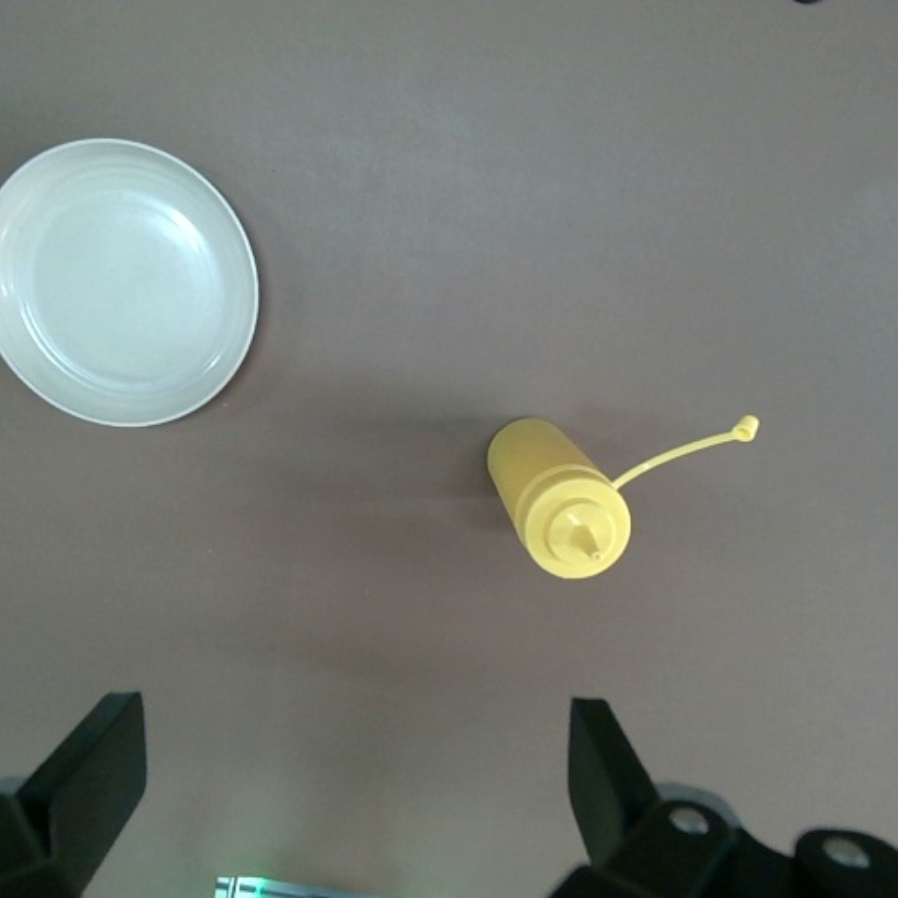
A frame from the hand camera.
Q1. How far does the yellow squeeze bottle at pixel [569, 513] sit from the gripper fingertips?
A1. Distance is 260 mm.

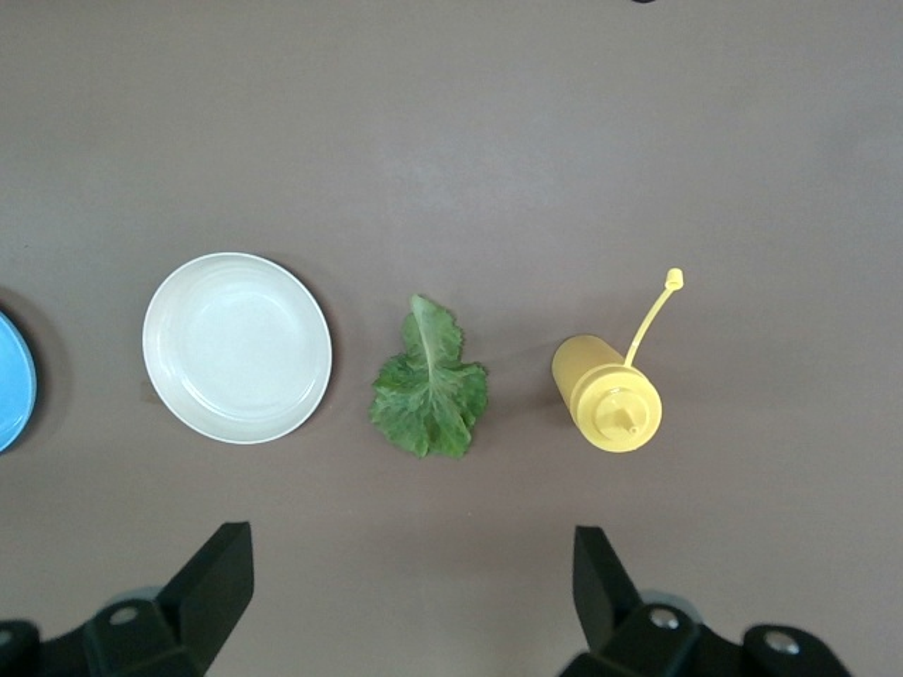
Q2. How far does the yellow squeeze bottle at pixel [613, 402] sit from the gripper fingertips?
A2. Distance is 256 mm.

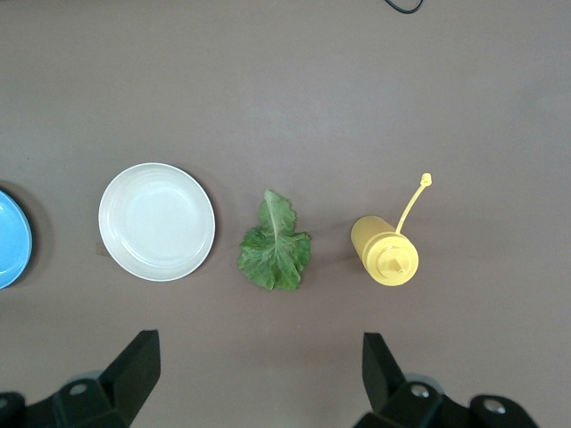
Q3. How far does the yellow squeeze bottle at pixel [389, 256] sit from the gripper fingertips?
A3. Distance is 269 mm.

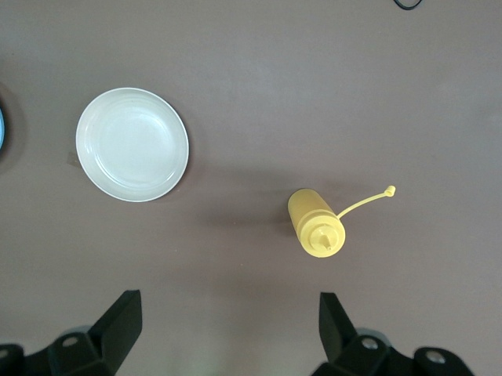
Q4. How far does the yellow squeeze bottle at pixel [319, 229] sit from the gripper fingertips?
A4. Distance is 257 mm.

